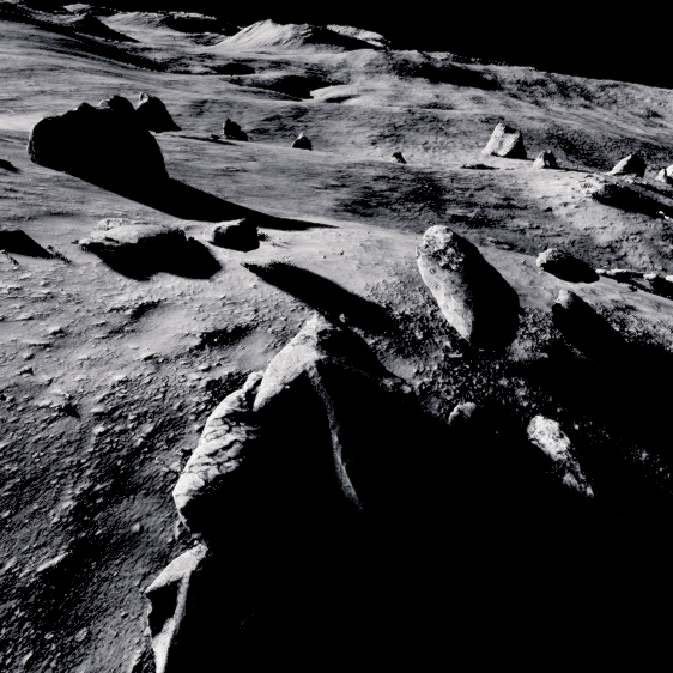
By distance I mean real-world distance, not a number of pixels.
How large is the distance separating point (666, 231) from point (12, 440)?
3101 cm

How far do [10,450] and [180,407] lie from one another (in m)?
1.04

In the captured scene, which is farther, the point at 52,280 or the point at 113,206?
the point at 113,206

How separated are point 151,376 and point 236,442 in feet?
4.87

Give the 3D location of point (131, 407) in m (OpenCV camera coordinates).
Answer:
(-1.54, 0.53, 2.83)

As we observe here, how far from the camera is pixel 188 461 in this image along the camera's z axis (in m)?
2.12

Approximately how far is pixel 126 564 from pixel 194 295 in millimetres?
3217

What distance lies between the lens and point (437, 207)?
62.7 feet

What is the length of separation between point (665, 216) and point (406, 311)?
29.3m

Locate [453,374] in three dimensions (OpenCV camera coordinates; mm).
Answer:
(1195, 384, 4004)

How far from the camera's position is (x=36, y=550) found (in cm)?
197

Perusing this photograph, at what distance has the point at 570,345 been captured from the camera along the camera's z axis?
5.30 metres

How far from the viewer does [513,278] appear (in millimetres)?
8417

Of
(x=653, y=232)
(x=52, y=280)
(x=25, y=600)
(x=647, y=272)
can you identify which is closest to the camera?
(x=25, y=600)

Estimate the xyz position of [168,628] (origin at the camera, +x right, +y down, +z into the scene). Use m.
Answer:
(-0.73, 1.25, 1.66)

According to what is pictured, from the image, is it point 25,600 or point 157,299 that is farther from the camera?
point 157,299

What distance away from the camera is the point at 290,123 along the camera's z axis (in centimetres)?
6574

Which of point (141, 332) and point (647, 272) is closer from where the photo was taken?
point (141, 332)

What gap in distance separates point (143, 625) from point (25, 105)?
75.7 metres

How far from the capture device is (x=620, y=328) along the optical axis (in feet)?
20.7

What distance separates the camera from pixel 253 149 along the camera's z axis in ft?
75.1

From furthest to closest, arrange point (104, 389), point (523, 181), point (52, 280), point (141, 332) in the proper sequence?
1. point (523, 181)
2. point (52, 280)
3. point (141, 332)
4. point (104, 389)

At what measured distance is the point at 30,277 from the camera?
166 inches
